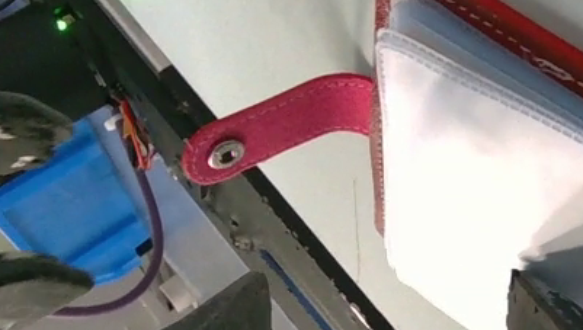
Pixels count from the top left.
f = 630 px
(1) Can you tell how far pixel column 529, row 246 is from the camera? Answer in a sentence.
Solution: The estimated depth of pixel column 529, row 246 from the camera is 12.5 cm.
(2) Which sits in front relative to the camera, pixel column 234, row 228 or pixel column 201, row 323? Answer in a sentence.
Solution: Between pixel column 234, row 228 and pixel column 201, row 323, the lens is nearest to pixel column 201, row 323.
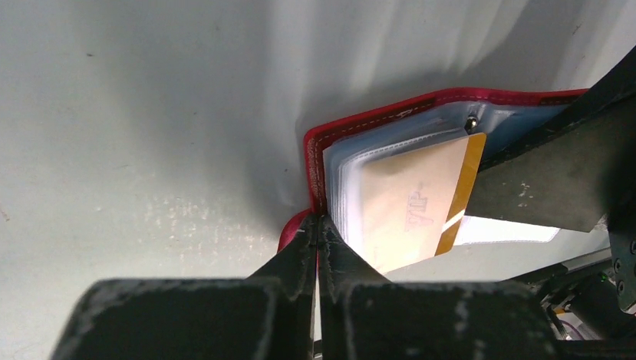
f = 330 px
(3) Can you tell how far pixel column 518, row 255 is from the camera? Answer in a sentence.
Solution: The estimated depth of pixel column 518, row 255 from the camera is 29.8 cm.
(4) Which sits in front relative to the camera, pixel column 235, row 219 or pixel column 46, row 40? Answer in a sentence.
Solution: Between pixel column 235, row 219 and pixel column 46, row 40, the lens is nearest to pixel column 46, row 40.
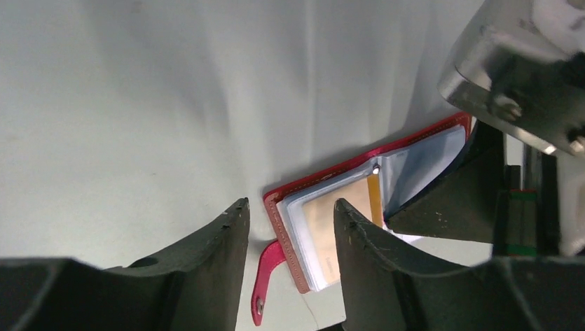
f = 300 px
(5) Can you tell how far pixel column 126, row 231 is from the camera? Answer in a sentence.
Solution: The estimated depth of pixel column 126, row 231 from the camera is 17.1 cm.
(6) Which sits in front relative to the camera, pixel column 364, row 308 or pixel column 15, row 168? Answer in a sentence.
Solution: Between pixel column 364, row 308 and pixel column 15, row 168, the lens is nearest to pixel column 364, row 308.
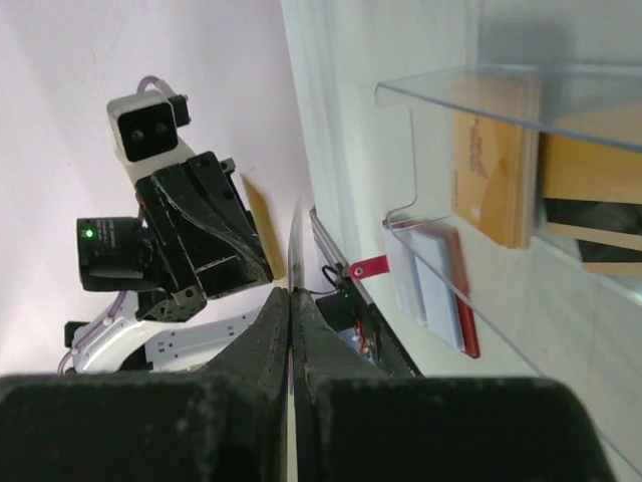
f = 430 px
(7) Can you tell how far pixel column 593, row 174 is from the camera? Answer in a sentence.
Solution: The estimated depth of pixel column 593, row 174 from the camera is 18.8 cm.
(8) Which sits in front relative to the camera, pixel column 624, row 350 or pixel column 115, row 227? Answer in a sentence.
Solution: Between pixel column 624, row 350 and pixel column 115, row 227, the lens is nearest to pixel column 624, row 350.
